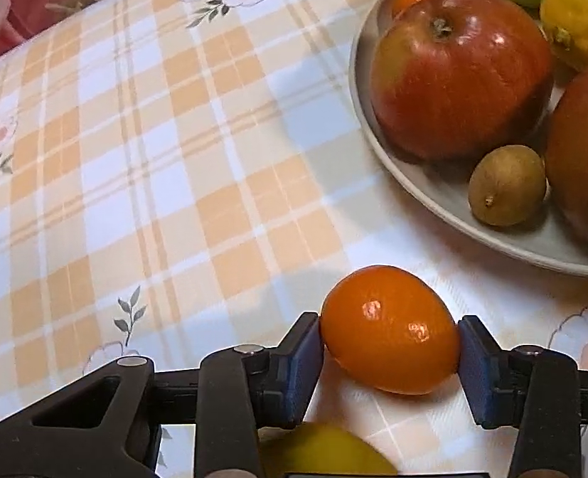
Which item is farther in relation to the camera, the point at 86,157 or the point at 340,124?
the point at 86,157

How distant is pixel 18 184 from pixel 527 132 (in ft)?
0.832

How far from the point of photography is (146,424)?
0.089m

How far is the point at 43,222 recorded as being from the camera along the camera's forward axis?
245mm

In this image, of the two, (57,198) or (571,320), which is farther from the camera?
(57,198)

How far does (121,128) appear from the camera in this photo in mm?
261

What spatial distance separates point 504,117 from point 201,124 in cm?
14.2

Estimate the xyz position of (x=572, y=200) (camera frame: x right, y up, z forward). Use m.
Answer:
(0.082, 0.011, 0.141)

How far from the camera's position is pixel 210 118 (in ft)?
0.803

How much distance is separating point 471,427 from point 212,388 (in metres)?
0.096

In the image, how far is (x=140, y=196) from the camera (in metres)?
0.234

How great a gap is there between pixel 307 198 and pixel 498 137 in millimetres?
79

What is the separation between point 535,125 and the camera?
16.7 centimetres

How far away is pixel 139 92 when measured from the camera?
0.271m

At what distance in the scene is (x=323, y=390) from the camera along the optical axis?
0.171 meters

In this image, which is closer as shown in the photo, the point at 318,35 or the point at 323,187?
the point at 323,187

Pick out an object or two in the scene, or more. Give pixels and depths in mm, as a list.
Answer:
- beige plate (446, 209): 169 mm
- orange-checked flowered cloth (77, 146): 264 mm
- mandarin (389, 338): 137 mm

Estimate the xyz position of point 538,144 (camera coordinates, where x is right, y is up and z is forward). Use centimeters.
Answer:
(8.9, 3.4, 17.7)
